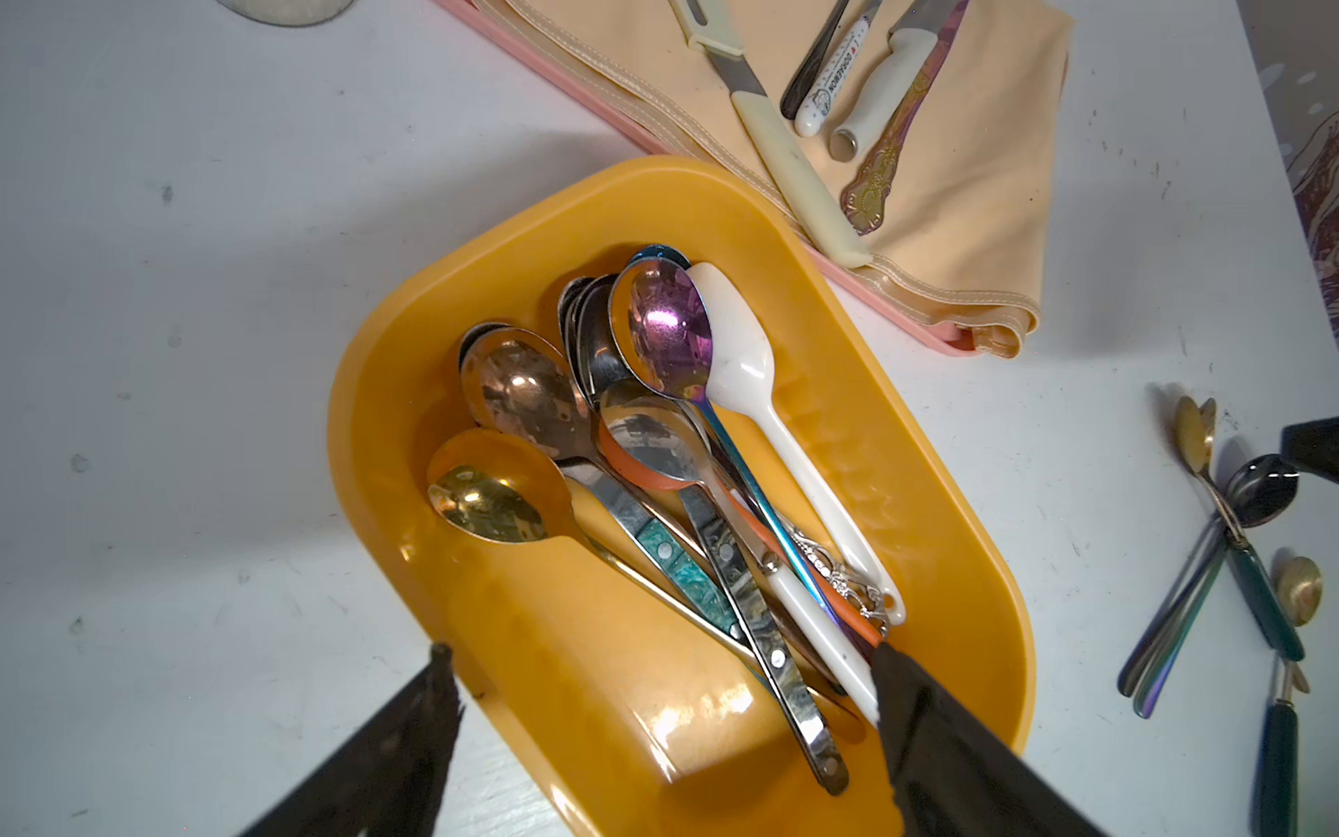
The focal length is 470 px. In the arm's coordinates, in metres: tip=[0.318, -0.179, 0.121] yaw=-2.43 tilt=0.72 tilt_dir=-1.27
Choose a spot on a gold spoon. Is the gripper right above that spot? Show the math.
Gold spoon: pixel (499, 492)
Going straight down, the gripper lands at: (582, 586)
Offset right in the image ~ -0.034 m
Offset up in the image ~ 0.036 m
Image right, in the arm's axes = (cos(yaw), sin(yaw)) = (cos(-2.43), sin(-2.43)) = (-0.757, -0.653)
Image up, in the arm's axes = (-sin(yaw), cos(yaw)) = (0.653, -0.757)
Move = offset right * image right + offset up * image up = -0.034 * (-0.757, -0.653) + 0.036 * (0.653, -0.757) = (0.049, -0.005) m
Goal = tip + move = (0.318, -0.179) + (0.049, -0.005) = (0.367, -0.184) m
Distance to move = sqrt(0.049**2 + (-0.005)**2) = 0.049 m
Lined up (within 0.02 m)? 0.049 >= 0.02, so no
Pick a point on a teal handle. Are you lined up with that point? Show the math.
Teal handle: pixel (657, 542)
Going straight down, the gripper lands at: (582, 586)
Offset right in the image ~ 0.030 m
Offset up in the image ~ 0.016 m
Image right, in the arm's axes = (cos(yaw), sin(yaw)) = (cos(-2.43), sin(-2.43)) = (-0.757, -0.653)
Image up, in the arm's axes = (-sin(yaw), cos(yaw)) = (0.653, -0.757)
Move = offset right * image right + offset up * image up = 0.030 * (-0.757, -0.653) + 0.016 * (0.653, -0.757) = (-0.012, -0.032) m
Goal = tip + move = (0.318, -0.179) + (-0.012, -0.032) = (0.306, -0.211) m
Distance to move = sqrt((-0.012)**2 + (-0.032)**2) = 0.034 m
Lined up (within 0.02 m)? 0.034 >= 0.02, so no
